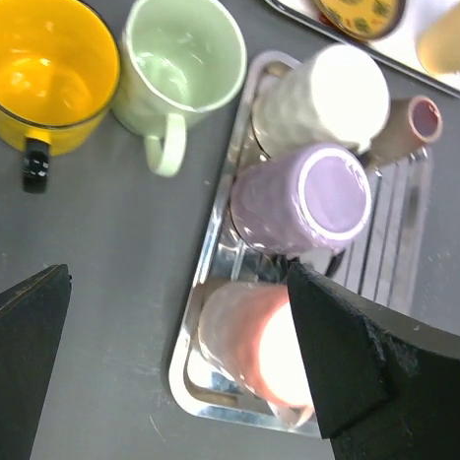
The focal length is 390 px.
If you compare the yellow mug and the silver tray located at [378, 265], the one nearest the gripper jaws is the yellow mug.
